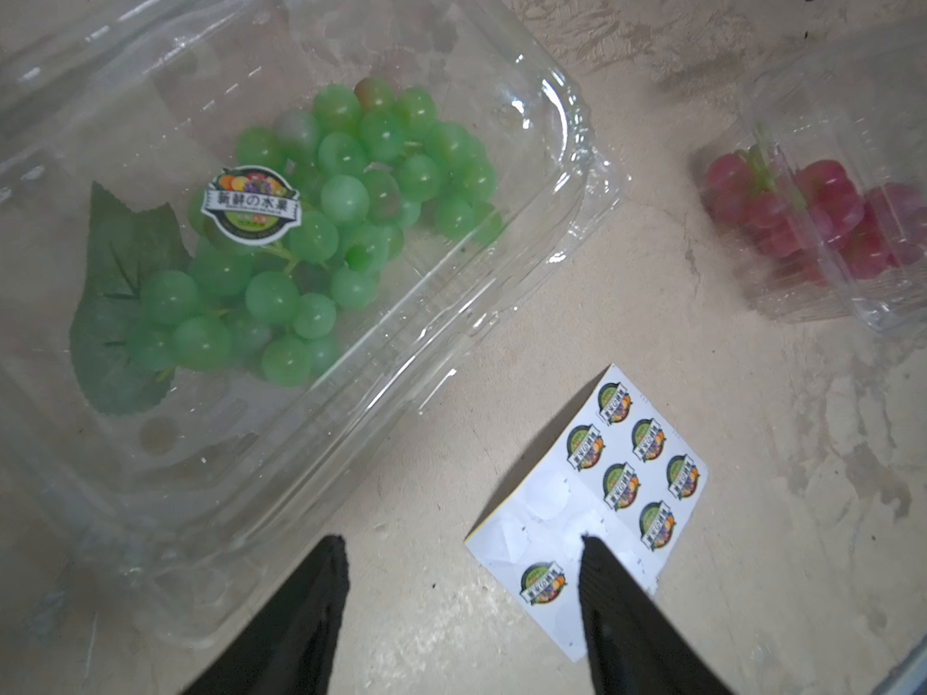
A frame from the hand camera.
In this wrist-cam shot, is the round fruit label on the left or the right side of the fingers?
a: left
b: right
a
Should the arm shift up or down, in the image from its camera, to be aimed at the round fruit label?
a: up
b: down
a
In the direction the gripper is pointing, how far off is the round fruit label?
a: 5 cm
b: 10 cm
a
